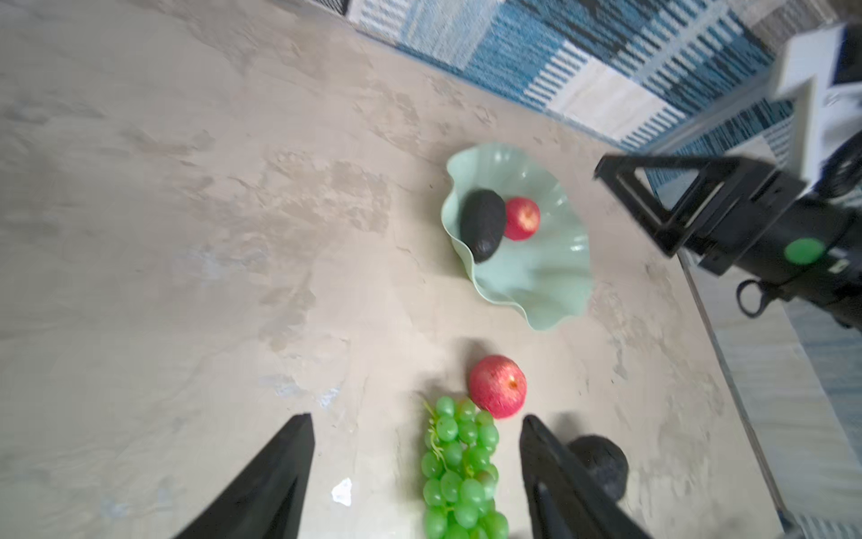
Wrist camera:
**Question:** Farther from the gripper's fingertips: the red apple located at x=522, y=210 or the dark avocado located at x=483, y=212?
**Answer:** red apple

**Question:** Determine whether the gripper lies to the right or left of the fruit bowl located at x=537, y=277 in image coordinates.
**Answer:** left

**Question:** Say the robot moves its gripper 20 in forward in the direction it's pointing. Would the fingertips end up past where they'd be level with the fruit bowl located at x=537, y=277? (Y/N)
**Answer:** Y

